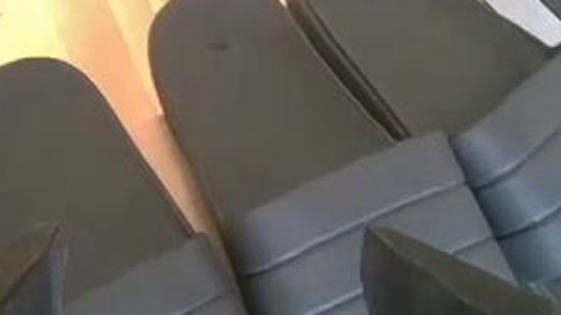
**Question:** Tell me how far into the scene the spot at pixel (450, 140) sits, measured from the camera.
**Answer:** approx. 25.2 centimeters

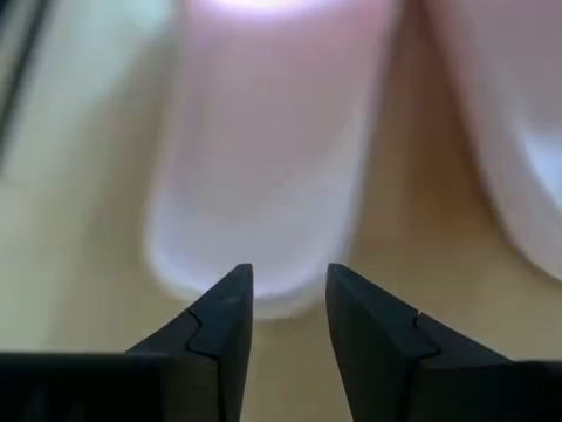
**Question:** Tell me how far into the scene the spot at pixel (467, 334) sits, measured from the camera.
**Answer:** approx. 14.7 centimeters

